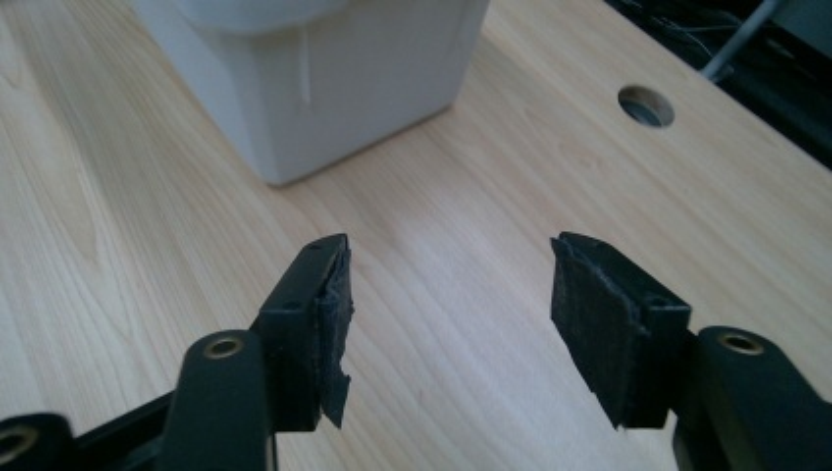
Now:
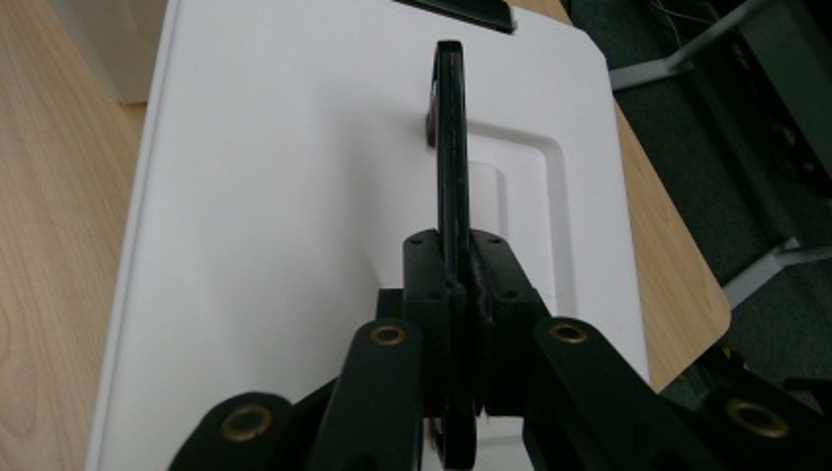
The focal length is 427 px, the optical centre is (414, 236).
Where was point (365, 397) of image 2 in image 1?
on the gripper
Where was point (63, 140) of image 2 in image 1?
[221, 233]
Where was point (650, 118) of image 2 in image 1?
hidden
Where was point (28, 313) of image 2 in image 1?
hidden
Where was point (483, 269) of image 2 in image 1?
on the gripper
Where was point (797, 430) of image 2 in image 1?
on the gripper
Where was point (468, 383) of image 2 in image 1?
on the gripper
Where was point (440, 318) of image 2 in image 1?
on the gripper
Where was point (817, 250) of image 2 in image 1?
out of view
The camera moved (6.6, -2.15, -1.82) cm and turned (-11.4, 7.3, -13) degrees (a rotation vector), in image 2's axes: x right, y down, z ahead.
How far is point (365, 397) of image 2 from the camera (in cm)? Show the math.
In image 1: it moves with the camera, so can't triangulate
Estimated depth: about 5.7 cm
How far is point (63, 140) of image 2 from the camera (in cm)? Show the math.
In image 1: (221, 233)
Lens distortion: small
Without the rotation = (221, 233) rotated by (11.4, -7.3, 13) degrees = (160, 89)
Shift in x = 160 - 63 = 97 px
Pixels from centre = 160 - 414 = -254 px
Depth = (focal length * move right - pixels from centre * move ahead) / shift = (427 * 6.6 - (-254) * (-1.82)) / 97 = (2818.2 - 462.28) / 97 = 2355.92 / 97 = 24.3 cm
